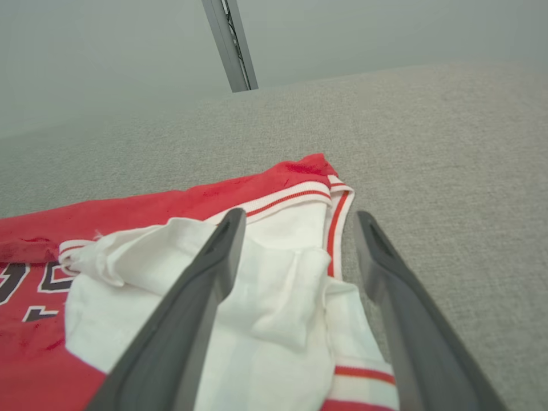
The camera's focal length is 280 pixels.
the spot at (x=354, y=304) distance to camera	13cm.
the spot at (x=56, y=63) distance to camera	66cm.
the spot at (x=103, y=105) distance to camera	72cm.
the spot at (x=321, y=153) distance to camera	20cm.
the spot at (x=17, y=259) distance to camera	20cm.
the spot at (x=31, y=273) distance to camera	19cm.
